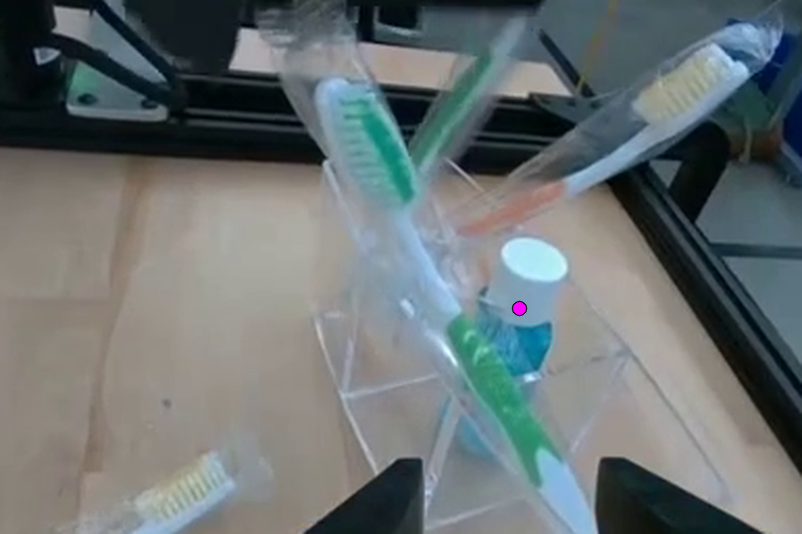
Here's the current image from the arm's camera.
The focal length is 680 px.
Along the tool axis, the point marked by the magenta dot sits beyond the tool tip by 4.4 inches.
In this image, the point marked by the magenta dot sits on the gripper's right.
